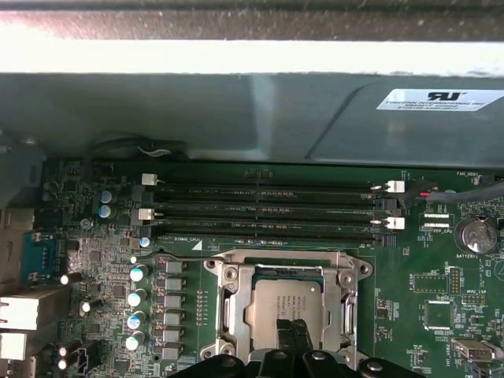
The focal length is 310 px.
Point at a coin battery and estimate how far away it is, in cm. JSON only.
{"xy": [476, 234], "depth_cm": 18.4}
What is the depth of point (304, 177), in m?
0.20
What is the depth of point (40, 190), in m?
0.20
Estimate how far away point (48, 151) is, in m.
0.18
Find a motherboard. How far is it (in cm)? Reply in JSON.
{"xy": [441, 291], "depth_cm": 18.9}
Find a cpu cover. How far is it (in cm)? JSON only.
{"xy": [229, 303], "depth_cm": 18.7}
